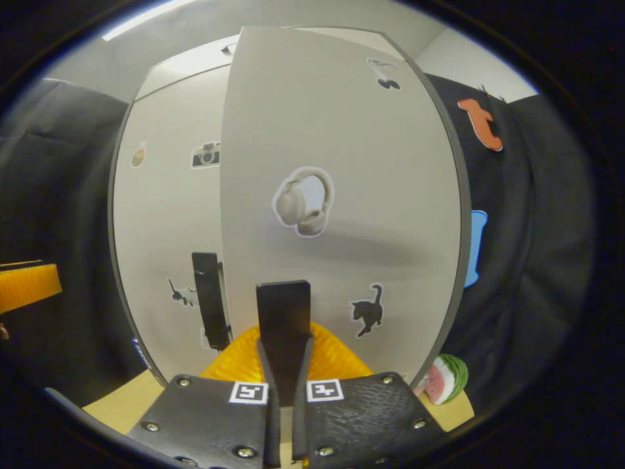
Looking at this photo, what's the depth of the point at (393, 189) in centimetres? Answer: 14.3 cm
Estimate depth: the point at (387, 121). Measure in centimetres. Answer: 13.7 cm
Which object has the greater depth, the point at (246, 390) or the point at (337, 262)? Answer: the point at (337, 262)
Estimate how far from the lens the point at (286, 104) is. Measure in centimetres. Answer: 13.0 cm
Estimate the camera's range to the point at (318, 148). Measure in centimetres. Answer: 13.6 cm
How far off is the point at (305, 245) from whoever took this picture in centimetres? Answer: 14.5 cm
